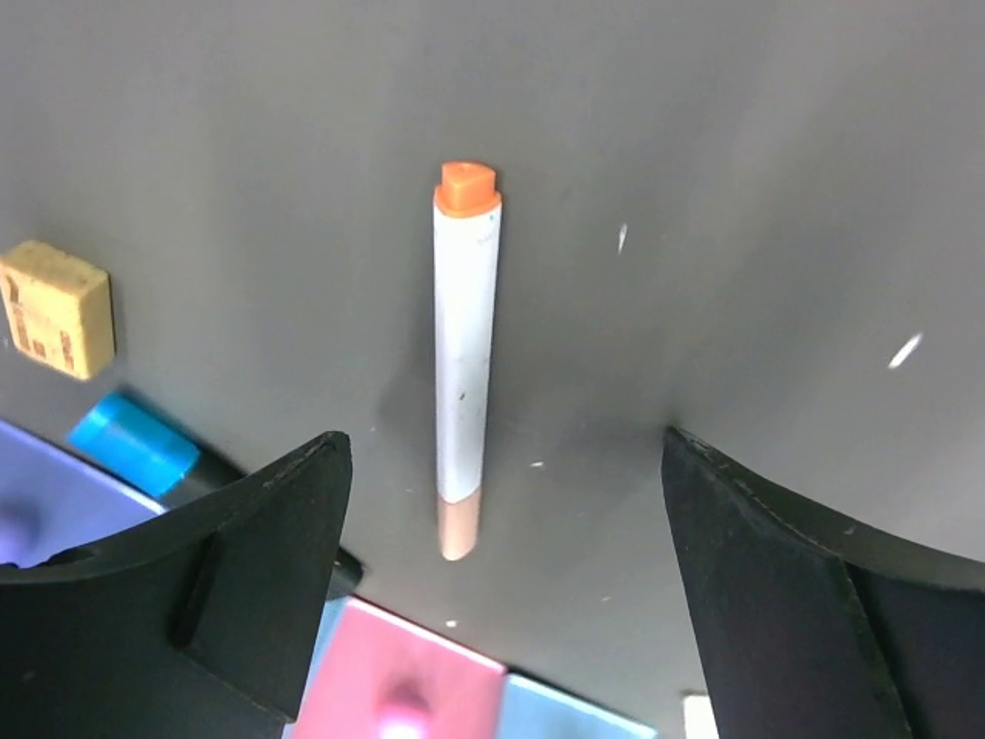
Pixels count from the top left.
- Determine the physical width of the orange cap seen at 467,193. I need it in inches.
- Around 0.4 in across.
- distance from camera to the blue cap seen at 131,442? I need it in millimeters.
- Depth: 182 mm.
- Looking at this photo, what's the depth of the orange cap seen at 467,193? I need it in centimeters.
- 11.1 cm.
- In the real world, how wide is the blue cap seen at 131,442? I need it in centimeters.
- About 2.1 cm.
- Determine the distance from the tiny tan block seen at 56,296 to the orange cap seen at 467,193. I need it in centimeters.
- It's about 11.2 cm.
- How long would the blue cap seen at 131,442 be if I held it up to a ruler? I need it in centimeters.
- Approximately 3.2 cm.
